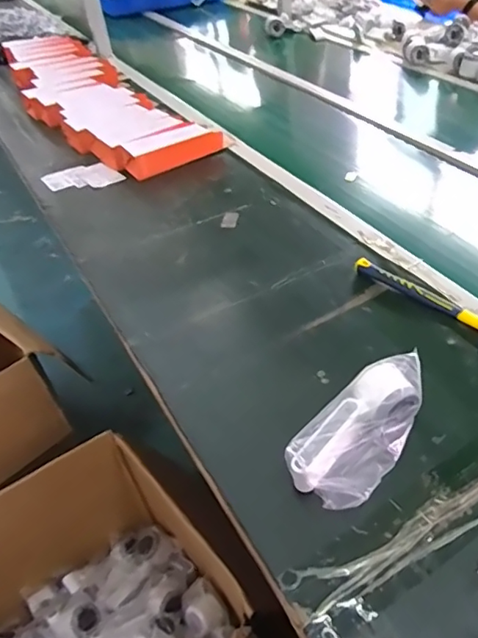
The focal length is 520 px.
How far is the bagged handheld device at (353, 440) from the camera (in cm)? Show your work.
Edge pixels: (295, 488), (420, 362)
Real span ≈ 18.5 cm
Apparent span = √((420 - 295)² + (488 - 362)²) = 177 px
Depth = focal length × real span / apparent span = 520 × 18.5 / 177 = 54.4 cm
